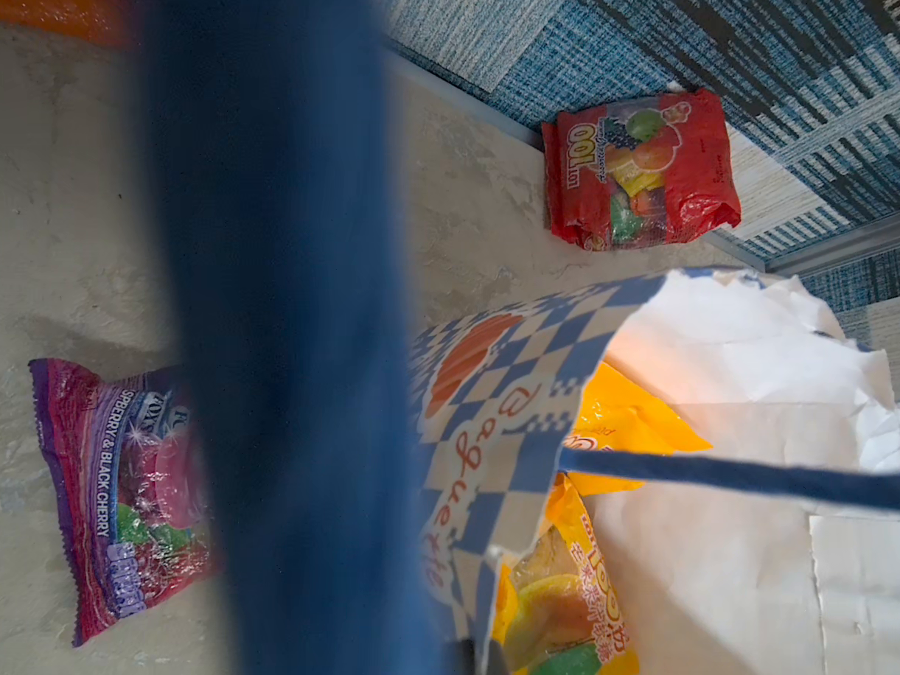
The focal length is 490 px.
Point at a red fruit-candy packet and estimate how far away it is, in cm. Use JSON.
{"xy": [639, 156], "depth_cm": 46.3}
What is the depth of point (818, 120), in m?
0.53
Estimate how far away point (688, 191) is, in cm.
44.6
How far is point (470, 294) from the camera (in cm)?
43.9
